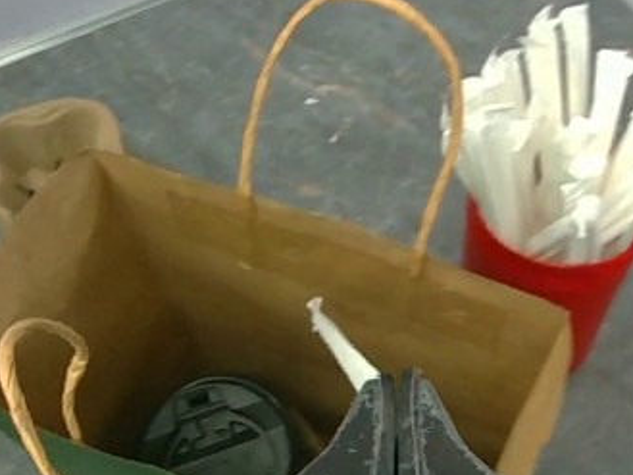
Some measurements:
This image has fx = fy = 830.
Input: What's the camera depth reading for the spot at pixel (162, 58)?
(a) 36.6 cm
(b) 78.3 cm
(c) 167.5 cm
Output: b
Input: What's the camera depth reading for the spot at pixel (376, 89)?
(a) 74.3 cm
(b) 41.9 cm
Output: a
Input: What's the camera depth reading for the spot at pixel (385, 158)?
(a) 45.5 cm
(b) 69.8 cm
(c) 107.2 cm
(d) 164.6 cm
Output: b
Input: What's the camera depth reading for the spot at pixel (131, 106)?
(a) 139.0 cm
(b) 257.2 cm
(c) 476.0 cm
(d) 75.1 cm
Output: d
